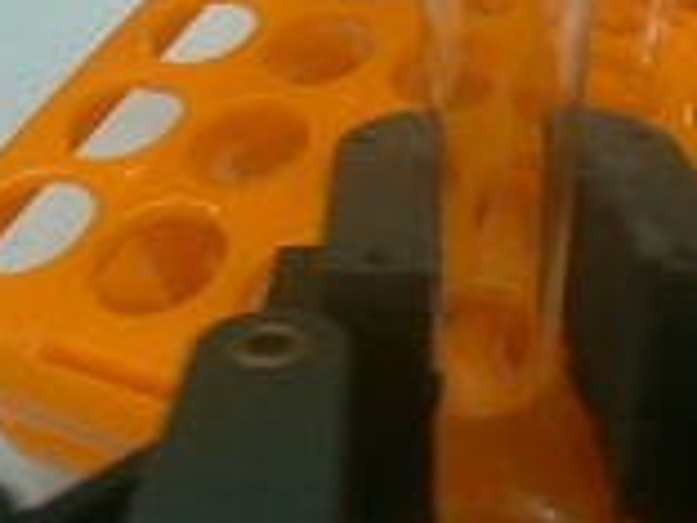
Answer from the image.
For this image, is the orange rack at (158,319) less than 300 millimetres away from the camera?
Answer:
yes
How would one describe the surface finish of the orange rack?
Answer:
Smooth and slightly glossy
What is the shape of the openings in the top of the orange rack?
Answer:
Round holes
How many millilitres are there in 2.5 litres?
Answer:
There are 2,500 millilitres in 2.5 litres.
how far away is the surface at (301,265) from the camera in this shot
A rough figure will do. Don't use digits.
Answer:
ninety-five millimetres
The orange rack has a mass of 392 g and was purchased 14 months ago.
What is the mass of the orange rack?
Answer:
The mass of the orange rack is 392 g.
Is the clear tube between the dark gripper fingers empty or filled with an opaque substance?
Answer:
The clear tube appears to be empty.
